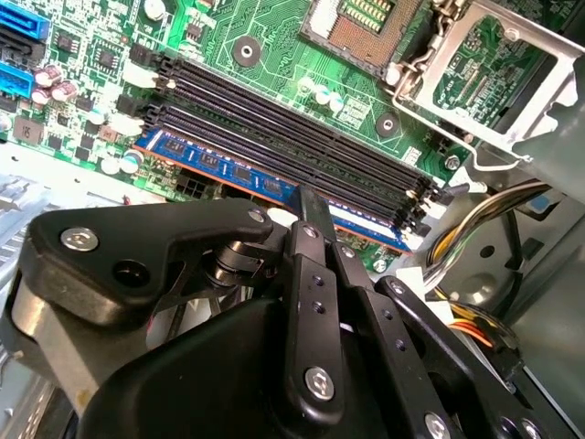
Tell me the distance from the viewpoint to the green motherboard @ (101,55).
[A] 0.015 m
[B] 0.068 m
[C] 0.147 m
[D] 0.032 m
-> [C]
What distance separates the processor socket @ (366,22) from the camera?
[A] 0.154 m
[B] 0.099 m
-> [A]
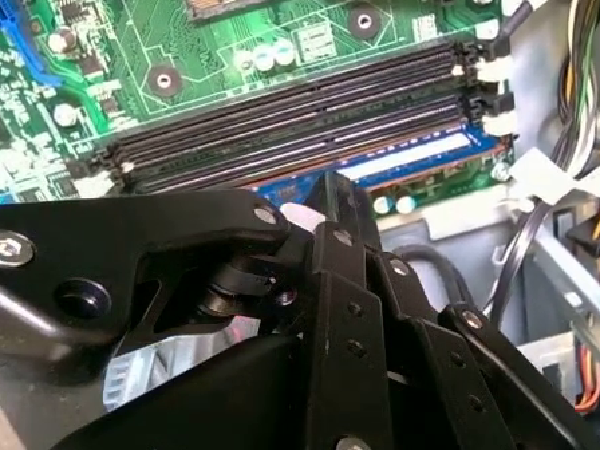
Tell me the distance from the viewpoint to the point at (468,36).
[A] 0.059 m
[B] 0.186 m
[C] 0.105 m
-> [B]
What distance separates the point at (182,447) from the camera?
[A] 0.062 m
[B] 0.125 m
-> [A]
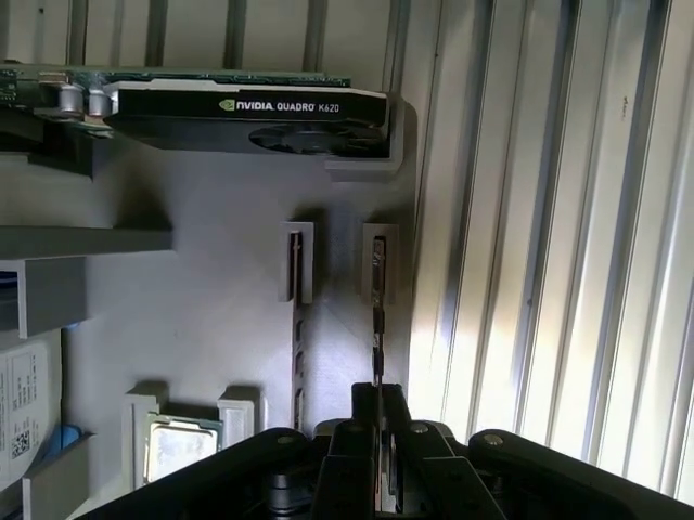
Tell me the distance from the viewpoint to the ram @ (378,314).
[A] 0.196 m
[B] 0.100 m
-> [A]
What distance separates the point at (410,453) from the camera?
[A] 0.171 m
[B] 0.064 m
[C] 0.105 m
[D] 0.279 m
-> [C]
